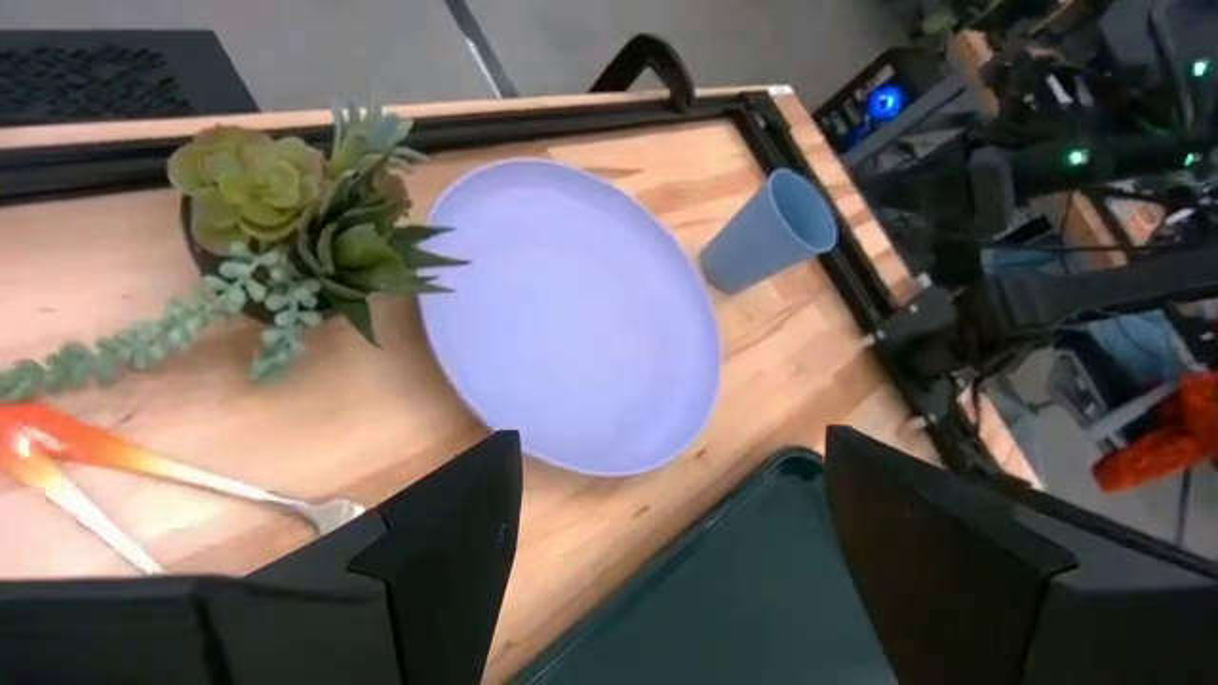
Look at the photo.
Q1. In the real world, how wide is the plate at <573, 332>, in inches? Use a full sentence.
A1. The plate at <573, 332> has a width of 9.9 in.

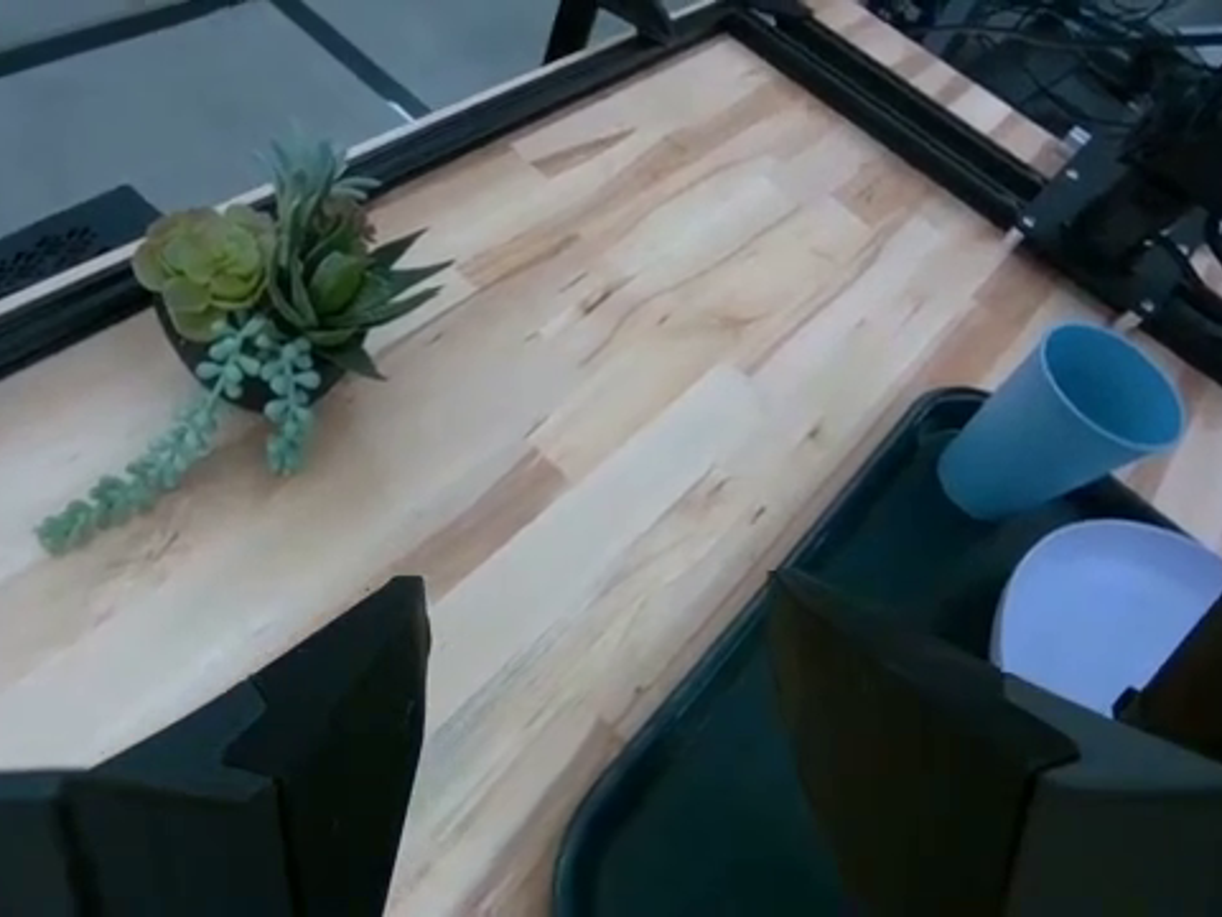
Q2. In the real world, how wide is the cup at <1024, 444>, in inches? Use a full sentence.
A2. The cup at <1024, 444> has a width of 3.0 in.

